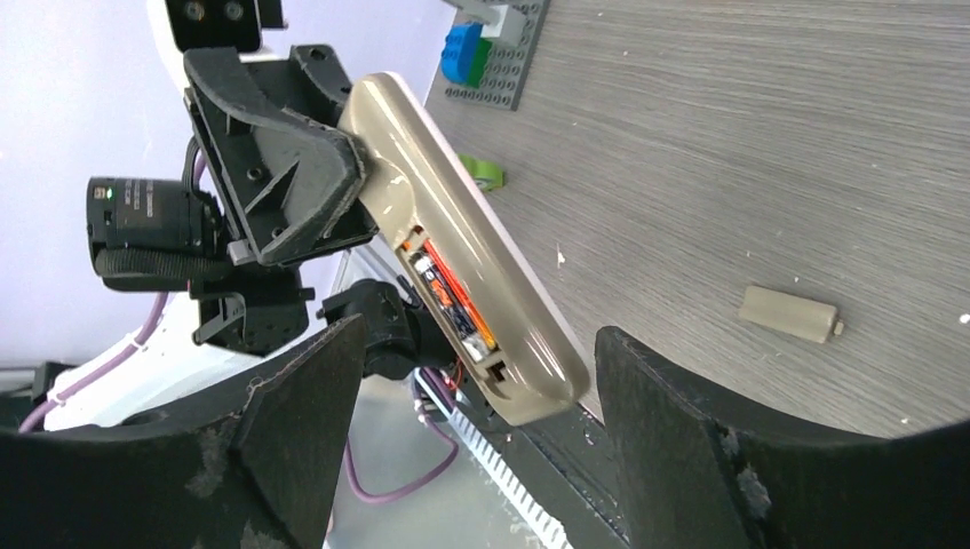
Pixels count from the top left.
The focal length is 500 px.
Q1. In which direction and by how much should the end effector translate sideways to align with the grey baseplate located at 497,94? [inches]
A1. 0.5 in right.

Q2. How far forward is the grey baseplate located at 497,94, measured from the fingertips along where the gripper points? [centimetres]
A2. About 41.3 cm.

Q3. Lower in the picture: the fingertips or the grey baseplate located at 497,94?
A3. The fingertips.

